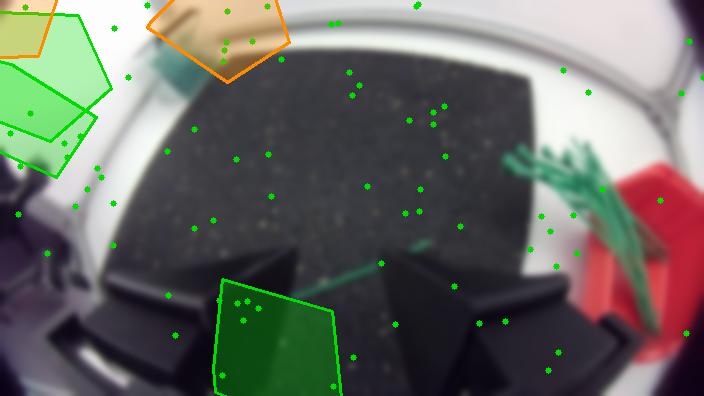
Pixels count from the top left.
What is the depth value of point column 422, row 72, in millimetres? 302 millimeters
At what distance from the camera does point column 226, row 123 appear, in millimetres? 361 millimeters
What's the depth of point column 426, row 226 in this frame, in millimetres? 211 millimeters
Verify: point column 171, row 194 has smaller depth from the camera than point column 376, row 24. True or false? True
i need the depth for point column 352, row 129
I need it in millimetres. 284 millimeters
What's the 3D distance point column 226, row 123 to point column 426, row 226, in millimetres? 329 millimeters
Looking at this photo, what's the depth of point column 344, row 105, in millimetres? 306 millimeters
